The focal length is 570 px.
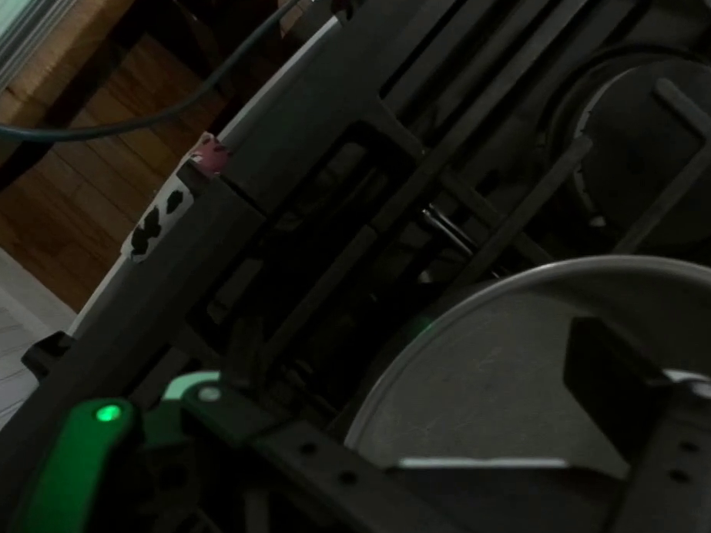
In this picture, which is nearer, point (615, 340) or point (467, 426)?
point (615, 340)

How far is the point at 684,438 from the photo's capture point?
9.7cm

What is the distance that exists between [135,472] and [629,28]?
37.4cm

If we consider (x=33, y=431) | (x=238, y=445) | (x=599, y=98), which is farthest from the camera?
(x=599, y=98)

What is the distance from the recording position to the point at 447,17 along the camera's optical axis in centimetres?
29.7

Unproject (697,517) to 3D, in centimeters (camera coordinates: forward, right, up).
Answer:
(7.8, 4.4, -3.3)

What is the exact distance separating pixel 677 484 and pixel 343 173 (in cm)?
24.1

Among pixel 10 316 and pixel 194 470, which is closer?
pixel 194 470

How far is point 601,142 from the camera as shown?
0.336m

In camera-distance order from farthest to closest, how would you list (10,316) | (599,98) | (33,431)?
(10,316), (599,98), (33,431)

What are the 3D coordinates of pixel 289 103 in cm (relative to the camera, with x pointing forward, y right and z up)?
(27.9, -3.3, 8.1)

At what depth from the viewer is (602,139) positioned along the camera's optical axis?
336 millimetres

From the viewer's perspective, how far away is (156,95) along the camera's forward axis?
1.199 meters

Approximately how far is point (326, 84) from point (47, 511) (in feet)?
0.779

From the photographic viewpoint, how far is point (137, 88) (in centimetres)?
119.4

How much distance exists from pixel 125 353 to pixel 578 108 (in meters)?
0.286

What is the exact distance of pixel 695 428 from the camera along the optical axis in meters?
0.101

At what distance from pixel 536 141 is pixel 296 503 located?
1.010 feet

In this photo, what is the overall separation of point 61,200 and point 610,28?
3.820 ft

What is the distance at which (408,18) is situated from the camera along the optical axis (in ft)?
0.925

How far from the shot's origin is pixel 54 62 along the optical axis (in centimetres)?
35.1

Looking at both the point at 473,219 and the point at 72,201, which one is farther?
the point at 72,201

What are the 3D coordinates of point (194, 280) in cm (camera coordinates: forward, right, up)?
(27.6, -8.0, -0.7)
